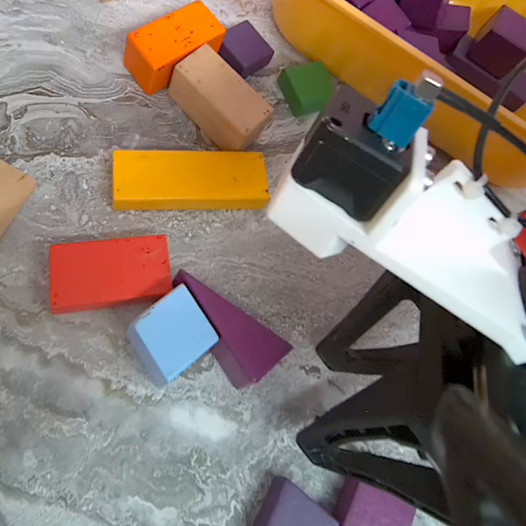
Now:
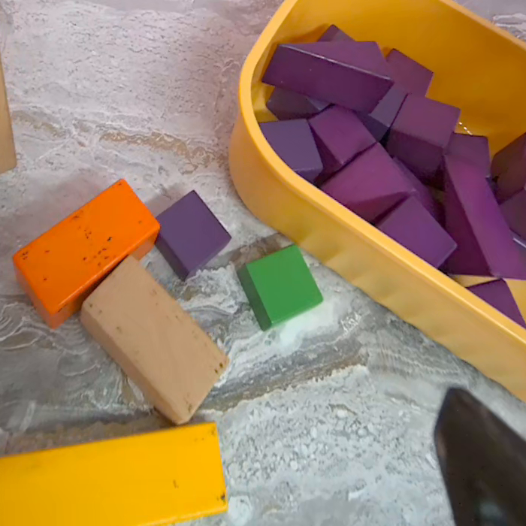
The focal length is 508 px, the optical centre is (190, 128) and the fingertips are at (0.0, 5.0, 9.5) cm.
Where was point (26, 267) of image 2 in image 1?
[137, 42]
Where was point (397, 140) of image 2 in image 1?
out of view
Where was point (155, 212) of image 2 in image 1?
[222, 24]
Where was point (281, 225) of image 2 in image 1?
[312, 47]
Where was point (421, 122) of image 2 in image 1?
out of view
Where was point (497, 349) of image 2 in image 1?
[467, 124]
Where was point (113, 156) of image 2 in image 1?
out of view
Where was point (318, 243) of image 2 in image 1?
[339, 54]
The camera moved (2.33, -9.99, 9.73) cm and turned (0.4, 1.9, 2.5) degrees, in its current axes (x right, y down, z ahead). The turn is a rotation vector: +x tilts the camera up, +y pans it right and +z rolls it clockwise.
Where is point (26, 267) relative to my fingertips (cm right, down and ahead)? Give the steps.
Match in image 1: (137, 42)
Lens distortion: small, but non-square pixels can throw off triangulation
Estimated depth ~ 21.0 cm
Right of the camera ~ -6.8 cm
Down from the camera ~ 5.4 cm
Offset = (right, down, depth) - fingertips = (-6.8, 5.4, 21.0) - (0.0, 5.0, 9.5) = (-6.8, 0.4, 11.5) cm
Between the fingers? no
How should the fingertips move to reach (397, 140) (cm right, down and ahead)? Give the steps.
Match in image 1: out of view, so can't triangulate
Estimated depth ~ 28.6 cm
Right of the camera = (x - centre x) * depth / focal length = (397 - 190) * 28.6 / 508 = 11.7 cm
Down from the camera = (y - centre y) * depth / focal length = (140 - 128) * 28.6 / 508 = 0.7 cm
Offset = (right, down, depth) - fingertips = (11.7, 0.7, 28.6) - (0.0, 5.0, 9.5) = (11.7, -4.3, 19.1) cm
Between the fingers? no
